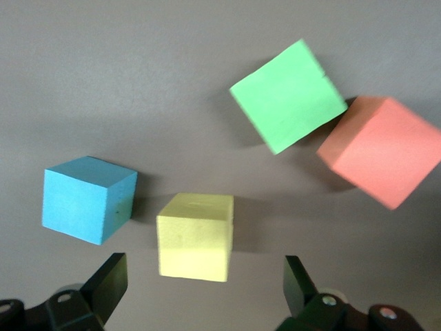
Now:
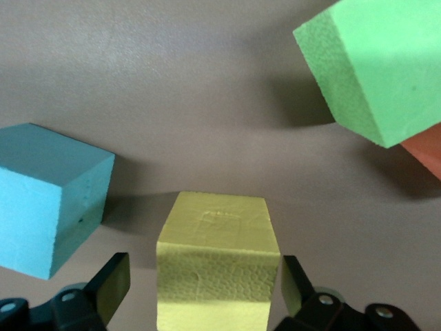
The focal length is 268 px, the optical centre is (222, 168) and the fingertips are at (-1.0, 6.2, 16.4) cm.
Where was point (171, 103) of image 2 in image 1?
[169, 138]
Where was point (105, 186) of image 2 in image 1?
[132, 191]
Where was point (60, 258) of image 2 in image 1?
[107, 232]
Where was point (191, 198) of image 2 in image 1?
[183, 196]
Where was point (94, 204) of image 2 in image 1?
[126, 201]
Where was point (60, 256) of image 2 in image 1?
[106, 231]
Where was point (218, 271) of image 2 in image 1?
[193, 233]
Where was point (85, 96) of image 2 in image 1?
[119, 138]
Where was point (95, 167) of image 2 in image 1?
[125, 179]
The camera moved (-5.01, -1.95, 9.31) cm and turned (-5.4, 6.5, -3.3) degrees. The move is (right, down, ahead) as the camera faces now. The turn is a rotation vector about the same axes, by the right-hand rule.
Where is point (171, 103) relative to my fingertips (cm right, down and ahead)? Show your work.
Match in image 1: (169, 138)
Lens distortion: small
Corrected for the turn = (169, 138) rotated by (5.4, -6.5, 3.3) degrees = (138, 107)
Parallax in x = 138 - 171 = -33 px
Pixels from centre = 138 - 222 = -84 px
Depth = (focal length · move right - pixels from centre · move ahead) / parallax = (268 · (-5.01) - (-84) · 9.31) / (-33) = (-1342.68 - (-782.04)) / (-33) = -560.64 / (-33) = 17.0 cm
Right of the camera = (x - centre x) · depth / focal length = (171 - 222) · 17.0 / 268 = -3.2 cm
Down from the camera = (y - centre y) · depth / focal length = (103 - 168) · 17.0 / 268 = -4.1 cm
From the fingertips = (right, down, depth) - fingertips = (-3.2, -4.1, 17.0) - (-1.0, 6.2, 16.4) = (-2.2, -10.3, 0.6) cm
Between the fingers? no
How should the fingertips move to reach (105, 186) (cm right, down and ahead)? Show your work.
Match in image 1: (132, 191)
Lens distortion: small
Corrected for the turn = (132, 191) rotated by (5.4, -6.5, 3.3) degrees = (96, 160)
Parallax in y = 160 - 186 = -26 px
Pixels from centre = 160 - 168 = -8 px
Depth = (focal length · move down - pixels from centre · move ahead) / parallax = (268 · (-1.95) - (-8) · 9.31) / (-26) = (-522.6 - (-74.48)) / (-26) = -448.12 / (-26) = 17.2 cm
Right of the camera = (x - centre x) · depth / focal length = (105 - 222) · 17.2 / 268 = -7.5 cm
Down from the camera = (y - centre y) · depth / focal length = (186 - 168) · 17.2 / 268 = 1.2 cm
From the fingertips = (right, down, depth) - fingertips = (-7.5, 1.2, 17.2) - (-1.0, 6.2, 16.4) = (-6.5, -5.0, 0.8) cm
Between the fingers? no
